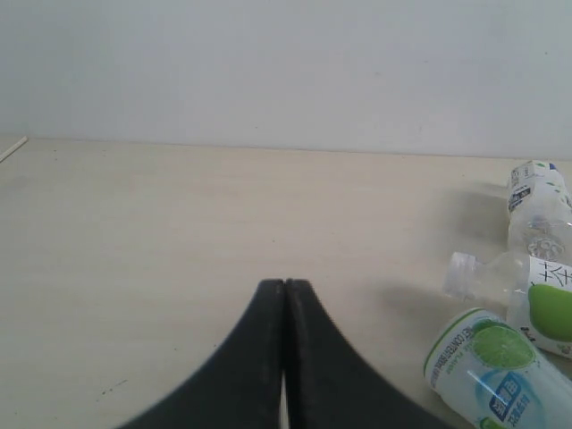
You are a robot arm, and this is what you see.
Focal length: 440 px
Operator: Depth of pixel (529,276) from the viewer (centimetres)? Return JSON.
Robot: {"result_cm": 37.6}
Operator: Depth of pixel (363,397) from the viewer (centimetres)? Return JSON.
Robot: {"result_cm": 6.6}
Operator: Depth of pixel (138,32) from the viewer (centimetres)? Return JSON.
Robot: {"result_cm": 60.2}
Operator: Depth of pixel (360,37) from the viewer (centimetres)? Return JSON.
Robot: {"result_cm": 60.3}
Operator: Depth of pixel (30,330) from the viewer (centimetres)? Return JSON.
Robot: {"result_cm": 36.5}
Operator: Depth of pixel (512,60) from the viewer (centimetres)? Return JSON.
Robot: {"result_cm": 61.9}
